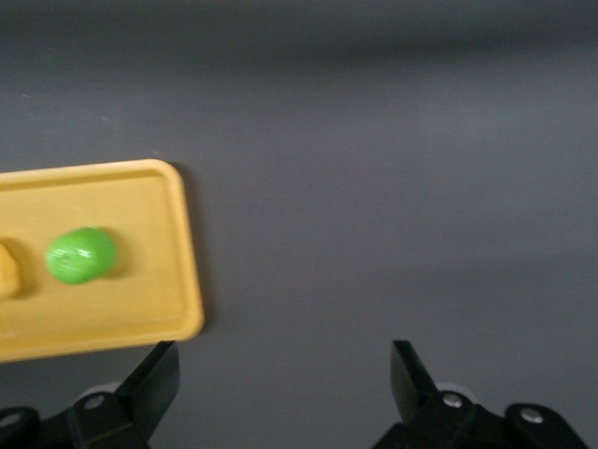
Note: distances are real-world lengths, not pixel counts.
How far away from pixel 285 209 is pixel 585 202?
484mm

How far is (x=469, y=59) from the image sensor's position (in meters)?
0.53

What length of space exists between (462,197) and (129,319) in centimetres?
54.4

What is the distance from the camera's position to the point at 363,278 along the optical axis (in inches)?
22.28

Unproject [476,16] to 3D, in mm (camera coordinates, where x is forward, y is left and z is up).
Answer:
(517, -252, 303)

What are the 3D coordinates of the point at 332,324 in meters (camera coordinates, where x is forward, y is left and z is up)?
(0.574, -0.049, -0.156)

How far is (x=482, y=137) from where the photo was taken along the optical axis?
0.55 m

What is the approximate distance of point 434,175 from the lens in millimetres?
549

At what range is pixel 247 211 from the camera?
1.751 feet

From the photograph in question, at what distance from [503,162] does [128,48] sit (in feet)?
1.86

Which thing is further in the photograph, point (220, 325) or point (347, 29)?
point (220, 325)

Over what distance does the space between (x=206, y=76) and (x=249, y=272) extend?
0.29 meters

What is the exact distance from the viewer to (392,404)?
23.90 inches

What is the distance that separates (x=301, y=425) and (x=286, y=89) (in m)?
0.53

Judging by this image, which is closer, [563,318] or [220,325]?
[220,325]

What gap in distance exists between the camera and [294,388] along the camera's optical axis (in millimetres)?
586

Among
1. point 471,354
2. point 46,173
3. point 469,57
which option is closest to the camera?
point 46,173

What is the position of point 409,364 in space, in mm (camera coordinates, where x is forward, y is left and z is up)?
(126, -38, -48)

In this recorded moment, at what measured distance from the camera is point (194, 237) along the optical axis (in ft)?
1.75

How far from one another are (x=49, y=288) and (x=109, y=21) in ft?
1.26

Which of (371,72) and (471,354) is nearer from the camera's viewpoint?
(371,72)

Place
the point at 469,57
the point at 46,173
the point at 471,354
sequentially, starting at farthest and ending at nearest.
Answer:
the point at 471,354
the point at 469,57
the point at 46,173

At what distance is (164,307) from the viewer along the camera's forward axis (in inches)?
21.50
